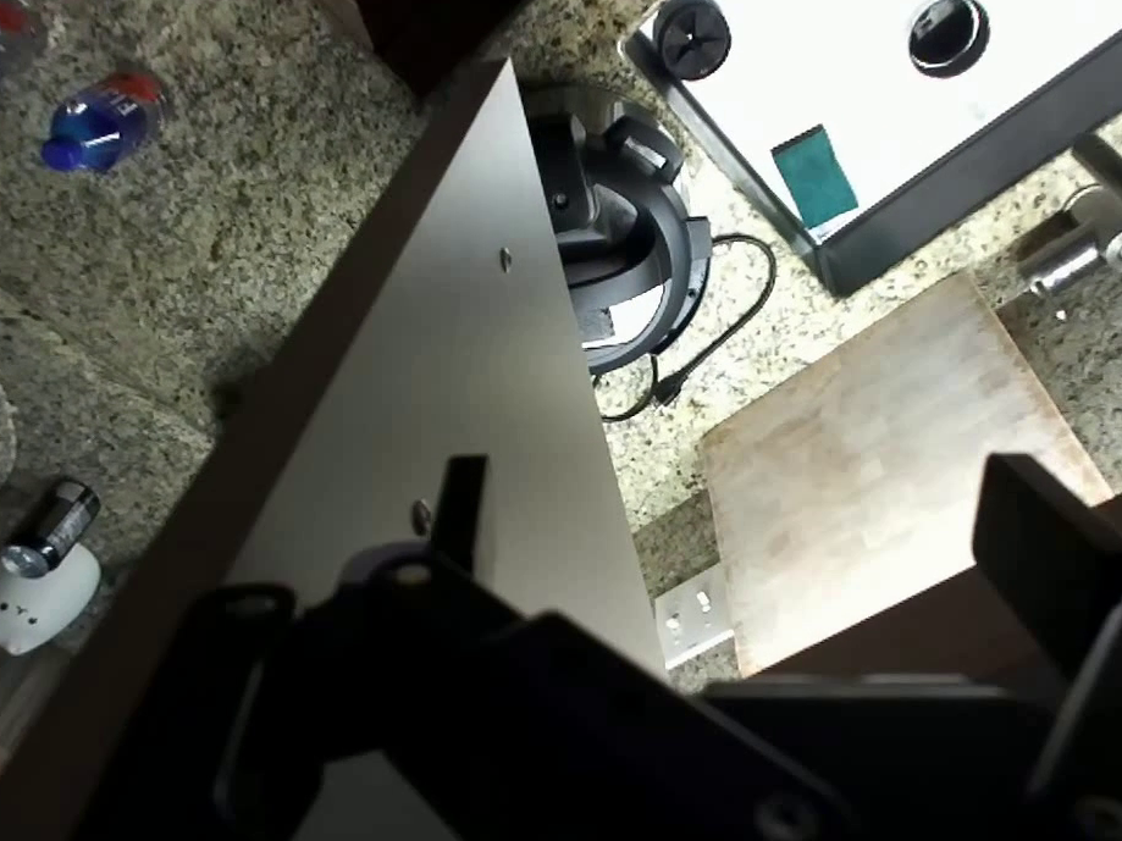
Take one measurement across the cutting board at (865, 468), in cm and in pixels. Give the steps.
True size ~ 37.7 cm
Endpoints: (718, 542), (1039, 382)
Size in pixels = sqrt((1039 - 718)**2 + (542 - 382)**2) = 359 px
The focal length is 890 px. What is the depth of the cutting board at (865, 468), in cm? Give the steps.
Depth = focal length * true size / size in pixels = 890 * 37.7 / 359 = 93.5 cm
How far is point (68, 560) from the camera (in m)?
1.147
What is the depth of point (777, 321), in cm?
107.5
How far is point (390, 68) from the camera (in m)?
0.954
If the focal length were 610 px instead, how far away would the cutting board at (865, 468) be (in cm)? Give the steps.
Depth = focal length * true size / size in pixels = 610 * 37.7 / 359 = 64.1 cm
